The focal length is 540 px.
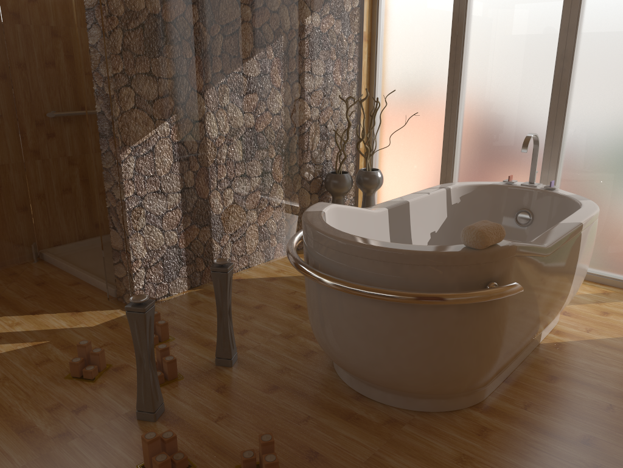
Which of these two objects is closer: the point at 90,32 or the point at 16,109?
the point at 90,32

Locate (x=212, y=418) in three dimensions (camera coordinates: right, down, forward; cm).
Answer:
(-37, 69, 201)

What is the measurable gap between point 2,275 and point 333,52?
97.5 inches

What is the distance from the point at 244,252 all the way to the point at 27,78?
1.75 meters

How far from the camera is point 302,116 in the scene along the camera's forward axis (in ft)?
11.7

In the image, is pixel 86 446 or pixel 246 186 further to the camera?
pixel 246 186

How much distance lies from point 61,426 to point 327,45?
9.00 feet

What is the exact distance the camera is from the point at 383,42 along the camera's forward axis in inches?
155

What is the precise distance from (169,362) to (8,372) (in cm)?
72

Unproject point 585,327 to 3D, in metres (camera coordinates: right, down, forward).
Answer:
(1.38, 0.47, 2.72)

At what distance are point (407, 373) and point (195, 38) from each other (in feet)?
6.59

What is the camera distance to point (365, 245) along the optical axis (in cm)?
178

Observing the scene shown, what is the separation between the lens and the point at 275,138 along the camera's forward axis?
11.2ft

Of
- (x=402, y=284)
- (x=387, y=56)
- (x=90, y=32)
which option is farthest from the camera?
(x=387, y=56)

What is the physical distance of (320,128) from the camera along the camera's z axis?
3.72m

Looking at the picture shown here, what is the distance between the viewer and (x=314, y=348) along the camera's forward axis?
2.51 m

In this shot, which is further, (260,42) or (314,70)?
(314,70)

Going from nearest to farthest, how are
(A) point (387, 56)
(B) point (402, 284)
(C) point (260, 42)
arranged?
(B) point (402, 284), (C) point (260, 42), (A) point (387, 56)

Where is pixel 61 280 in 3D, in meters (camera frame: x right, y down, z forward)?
(-1.53, 0.28, 3.30)

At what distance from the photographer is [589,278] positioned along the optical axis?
10.9 feet

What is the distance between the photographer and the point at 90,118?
2.69 m

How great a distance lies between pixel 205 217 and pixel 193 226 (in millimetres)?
92

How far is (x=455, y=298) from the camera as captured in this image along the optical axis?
5.55ft
